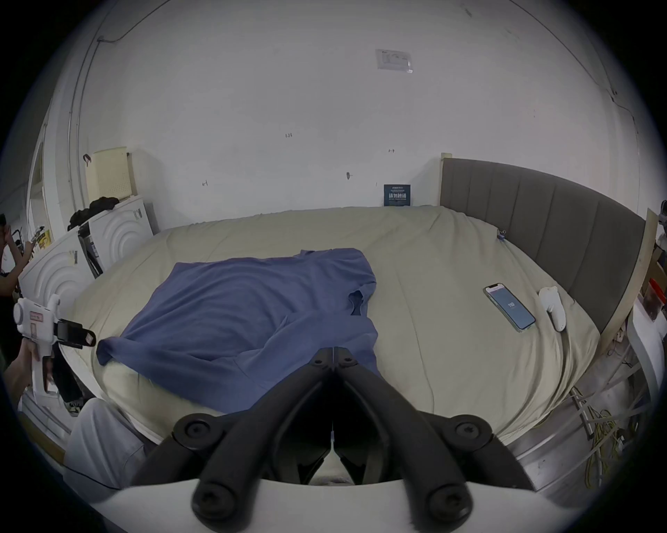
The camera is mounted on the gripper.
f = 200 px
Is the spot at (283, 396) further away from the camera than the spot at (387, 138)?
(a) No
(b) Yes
a

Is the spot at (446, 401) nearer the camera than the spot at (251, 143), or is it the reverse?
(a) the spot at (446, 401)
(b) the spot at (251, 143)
a

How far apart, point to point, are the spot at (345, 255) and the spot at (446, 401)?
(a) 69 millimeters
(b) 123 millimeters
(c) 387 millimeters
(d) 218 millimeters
c

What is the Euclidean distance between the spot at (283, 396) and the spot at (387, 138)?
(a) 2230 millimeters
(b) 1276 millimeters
b

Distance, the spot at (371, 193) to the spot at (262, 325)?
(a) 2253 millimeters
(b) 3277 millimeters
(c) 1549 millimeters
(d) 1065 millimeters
d

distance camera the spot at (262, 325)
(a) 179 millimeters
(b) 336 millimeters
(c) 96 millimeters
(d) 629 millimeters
b

